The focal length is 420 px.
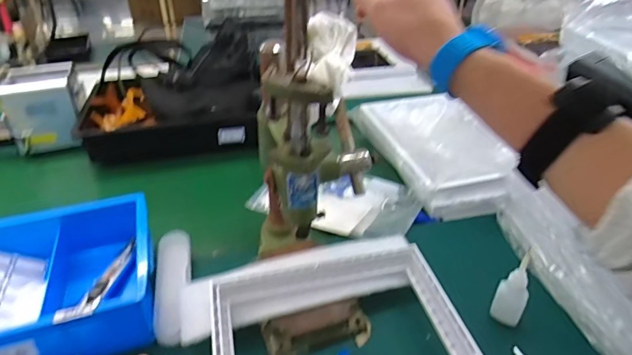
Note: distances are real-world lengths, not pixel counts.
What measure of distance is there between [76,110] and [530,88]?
2.787ft

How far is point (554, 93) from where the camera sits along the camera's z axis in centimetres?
28.1

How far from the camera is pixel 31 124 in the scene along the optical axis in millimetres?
810

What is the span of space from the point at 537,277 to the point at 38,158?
960 mm

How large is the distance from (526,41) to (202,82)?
3.256 feet

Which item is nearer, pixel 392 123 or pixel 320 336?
pixel 320 336

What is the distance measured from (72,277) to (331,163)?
0.408m

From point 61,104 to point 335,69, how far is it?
62.5cm

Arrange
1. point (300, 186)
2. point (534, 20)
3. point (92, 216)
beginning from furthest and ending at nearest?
point (534, 20) > point (92, 216) > point (300, 186)

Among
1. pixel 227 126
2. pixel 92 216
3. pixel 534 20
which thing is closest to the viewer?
pixel 92 216

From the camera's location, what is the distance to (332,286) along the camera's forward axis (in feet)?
1.820

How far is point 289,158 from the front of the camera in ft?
1.441

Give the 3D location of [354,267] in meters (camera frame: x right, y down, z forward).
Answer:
(0.049, 0.116, 0.559)

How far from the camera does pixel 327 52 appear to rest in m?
0.510

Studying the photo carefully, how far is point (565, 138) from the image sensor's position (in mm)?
281

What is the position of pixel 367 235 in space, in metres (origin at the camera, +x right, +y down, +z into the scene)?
(0.080, 0.089, 0.671)

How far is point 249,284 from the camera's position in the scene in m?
0.531

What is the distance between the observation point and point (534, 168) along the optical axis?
30.5 centimetres

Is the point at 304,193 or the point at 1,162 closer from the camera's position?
the point at 304,193

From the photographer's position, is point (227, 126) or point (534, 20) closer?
point (227, 126)

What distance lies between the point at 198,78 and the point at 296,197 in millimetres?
531

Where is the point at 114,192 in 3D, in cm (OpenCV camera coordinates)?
(-40.8, 3.0, 85.1)

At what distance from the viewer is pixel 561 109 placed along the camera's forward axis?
0.920 feet
